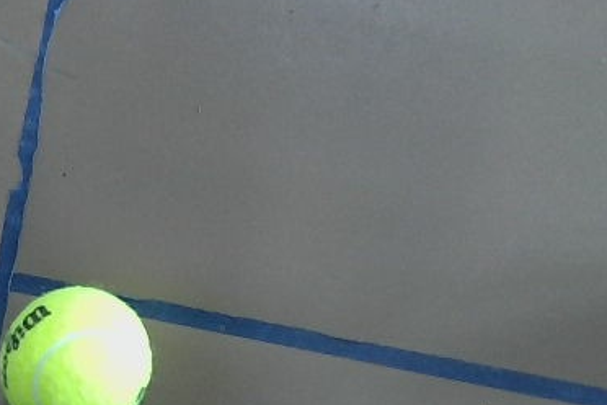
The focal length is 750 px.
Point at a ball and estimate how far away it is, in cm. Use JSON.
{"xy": [77, 347], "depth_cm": 31.6}
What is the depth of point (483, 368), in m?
0.361
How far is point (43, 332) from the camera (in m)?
0.319
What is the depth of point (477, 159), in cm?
36.2
